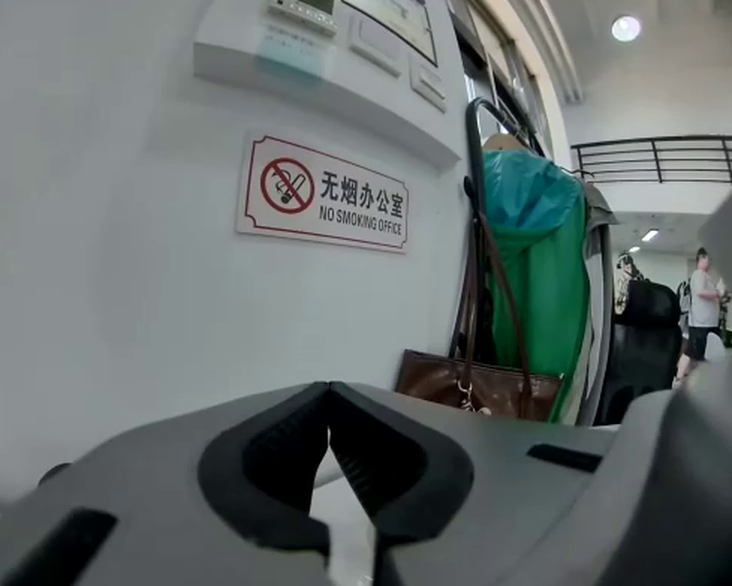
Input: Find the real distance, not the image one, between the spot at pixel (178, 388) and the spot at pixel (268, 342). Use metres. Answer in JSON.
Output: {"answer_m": 0.110}
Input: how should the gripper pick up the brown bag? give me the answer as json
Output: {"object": "brown bag", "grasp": "close gently on the straps", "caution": "lift slowly and avoid snagging the hanging clothes"}
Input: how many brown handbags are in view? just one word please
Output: one
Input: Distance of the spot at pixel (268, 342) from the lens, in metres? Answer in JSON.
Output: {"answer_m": 0.234}
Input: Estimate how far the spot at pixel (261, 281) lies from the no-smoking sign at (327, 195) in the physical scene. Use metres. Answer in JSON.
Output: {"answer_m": 0.130}
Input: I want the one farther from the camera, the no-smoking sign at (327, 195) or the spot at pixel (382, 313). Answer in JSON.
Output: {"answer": "spot at pixel (382, 313)"}
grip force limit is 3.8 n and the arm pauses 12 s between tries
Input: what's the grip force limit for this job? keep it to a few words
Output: 3.8 n
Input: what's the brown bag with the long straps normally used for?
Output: carrying personal belongings
